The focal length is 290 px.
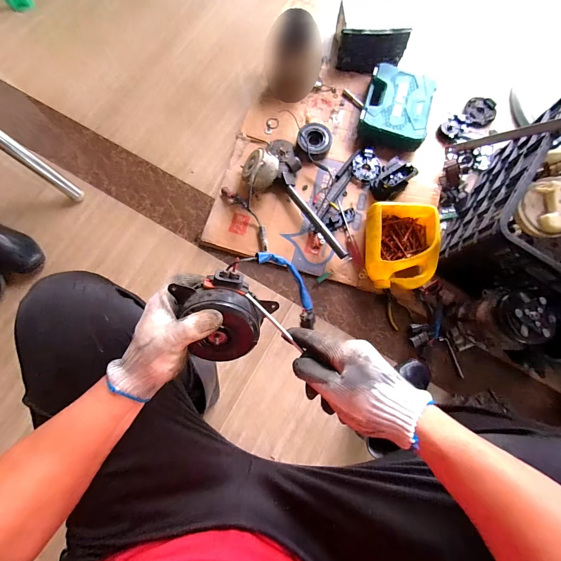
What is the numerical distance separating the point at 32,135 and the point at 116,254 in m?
0.522

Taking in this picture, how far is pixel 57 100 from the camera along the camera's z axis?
38.13 inches

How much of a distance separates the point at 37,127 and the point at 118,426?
1081 millimetres

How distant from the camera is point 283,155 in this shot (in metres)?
0.884

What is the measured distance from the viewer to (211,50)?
1.018m

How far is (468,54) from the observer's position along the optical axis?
3.513ft

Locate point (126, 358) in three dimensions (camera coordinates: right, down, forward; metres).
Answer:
(-0.165, 0.084, 0.309)

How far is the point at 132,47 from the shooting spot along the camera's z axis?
1.023m

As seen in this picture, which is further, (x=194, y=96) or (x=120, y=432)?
(x=194, y=96)

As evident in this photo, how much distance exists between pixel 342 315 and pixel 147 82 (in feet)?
3.269

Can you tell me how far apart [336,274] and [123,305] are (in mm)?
566

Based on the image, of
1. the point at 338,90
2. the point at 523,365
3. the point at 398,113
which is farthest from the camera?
the point at 338,90

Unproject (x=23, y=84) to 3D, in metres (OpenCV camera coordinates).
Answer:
(-0.885, -0.674, 0.994)

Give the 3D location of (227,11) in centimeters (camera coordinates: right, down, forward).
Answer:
(-19.7, -100.2, 107.7)

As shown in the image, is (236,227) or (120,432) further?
(236,227)

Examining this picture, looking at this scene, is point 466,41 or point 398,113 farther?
point 466,41

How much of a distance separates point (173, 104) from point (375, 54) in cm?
66.4

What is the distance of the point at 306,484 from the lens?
362 mm

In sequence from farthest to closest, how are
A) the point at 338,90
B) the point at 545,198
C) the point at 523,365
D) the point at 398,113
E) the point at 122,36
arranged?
1. the point at 122,36
2. the point at 338,90
3. the point at 398,113
4. the point at 523,365
5. the point at 545,198

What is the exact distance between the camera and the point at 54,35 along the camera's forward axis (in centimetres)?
105.0

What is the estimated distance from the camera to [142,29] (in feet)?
3.463

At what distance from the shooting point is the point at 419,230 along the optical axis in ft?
2.671

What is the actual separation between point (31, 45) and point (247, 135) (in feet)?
2.979
